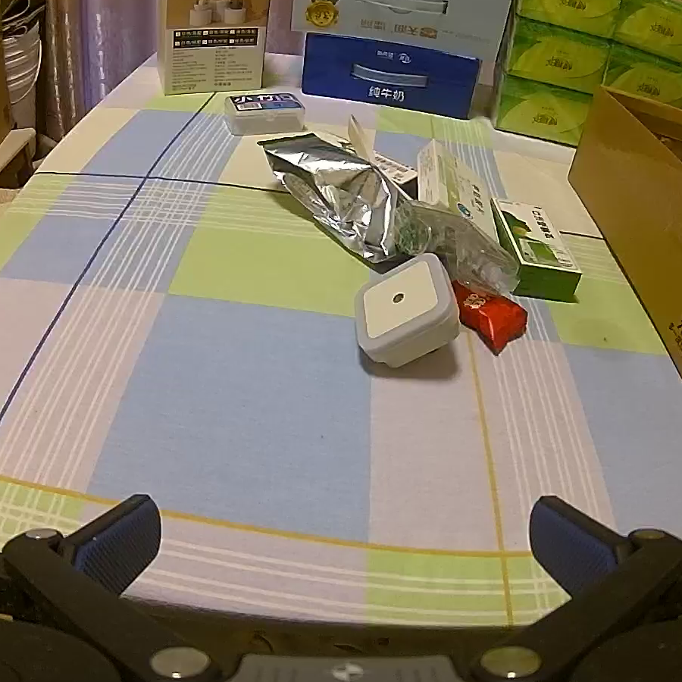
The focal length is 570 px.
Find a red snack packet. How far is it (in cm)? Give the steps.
Location: (491, 318)
Edge pixels: (460, 283), (517, 339)
Span in pixels = sqrt((517 - 460)**2 + (339 - 283)**2) = 80 px
Actual span ~ 5.9 cm
Depth = focal length * actual span / span in pixels = 570 * 5.9 / 80 = 42.0 cm
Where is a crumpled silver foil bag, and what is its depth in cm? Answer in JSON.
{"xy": [333, 189], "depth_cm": 47.2}
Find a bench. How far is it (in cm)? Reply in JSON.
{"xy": [229, 402], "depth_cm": 33.2}
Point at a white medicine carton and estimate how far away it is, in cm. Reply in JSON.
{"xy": [452, 183], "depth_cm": 47.8}
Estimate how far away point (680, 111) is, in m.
0.544
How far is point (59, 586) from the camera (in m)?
0.074
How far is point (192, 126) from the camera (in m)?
0.601
